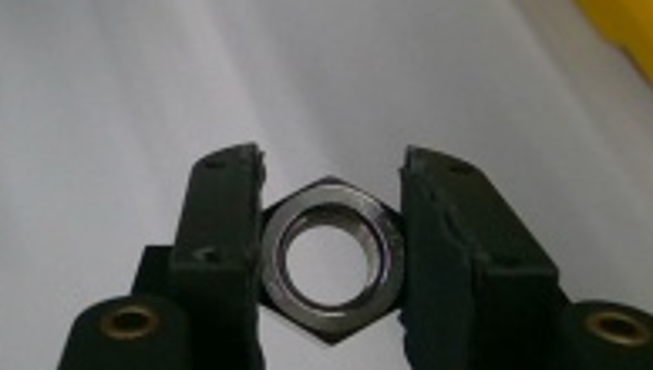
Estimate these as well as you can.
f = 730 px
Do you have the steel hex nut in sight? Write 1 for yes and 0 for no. 1
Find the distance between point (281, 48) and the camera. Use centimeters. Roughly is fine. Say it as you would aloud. Twenty-seven centimetres.
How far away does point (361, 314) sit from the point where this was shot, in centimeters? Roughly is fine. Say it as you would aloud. Nine centimetres.
